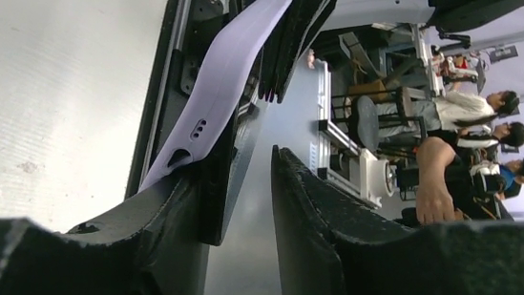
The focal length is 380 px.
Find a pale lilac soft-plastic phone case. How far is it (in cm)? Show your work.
Pixel: (233, 52)
Endpoints: (196, 79), (238, 101)
Size in the image = sqrt((238 - 196)^2 + (101 - 79)^2) = 47 px
Real size ≈ 1.4 cm
Depth = focal length * real size / size in the image = 380 * 1.4 / 47 = 11.3 cm
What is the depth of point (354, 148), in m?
1.080
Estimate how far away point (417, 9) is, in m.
0.438
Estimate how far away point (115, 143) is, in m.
0.428
